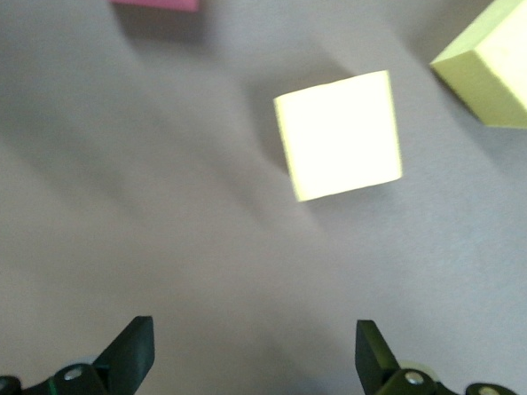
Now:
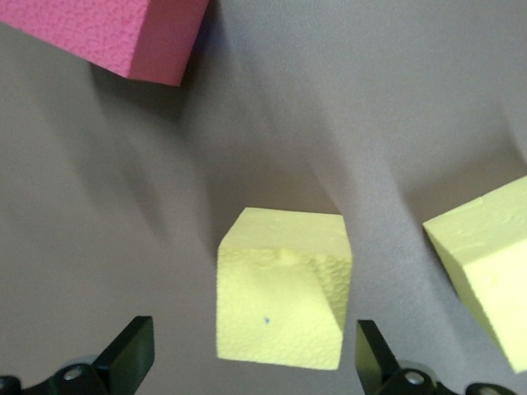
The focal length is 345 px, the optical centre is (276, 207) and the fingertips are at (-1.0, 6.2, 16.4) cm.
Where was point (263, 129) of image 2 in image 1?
[277, 28]
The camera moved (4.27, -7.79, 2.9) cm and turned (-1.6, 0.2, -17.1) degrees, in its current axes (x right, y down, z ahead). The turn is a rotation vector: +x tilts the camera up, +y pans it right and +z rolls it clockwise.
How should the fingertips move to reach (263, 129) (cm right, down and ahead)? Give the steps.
Same point in image 1: (277, 28)
Lens distortion: small
With the camera's turn undone = (277, 28) rotated by (1.6, -0.2, 17.1) degrees = (331, 24)
Disparity in y = 24 − 129 = -105 px
Pixels from centre = 24 − 207 = -183 px
Depth = (focal length × move down − pixels from centre × move ahead) ÷ disparity = (345 × (-7.79) − (-183) × 2.9) ÷ (-105) = (-2687.55 − (-530.7)) ÷ (-105) = -2156.85 ÷ (-105) = 20.5 cm
Right of the camera = (x − centre x) × depth ÷ focal length = (263 − 276) × 20.5 ÷ 345 = -0.8 cm
Down from the camera = (y − centre y) × depth ÷ focal length = (129 − 207) × 20.5 ÷ 345 = -4.6 cm
From the fingertips = (right, down, depth) − fingertips = (-0.8, -4.6, 20.5) − (-1.0, 6.2, 16.4) = (0.2, -10.8, 4.1) cm
Is that point where the fingertips would close? no
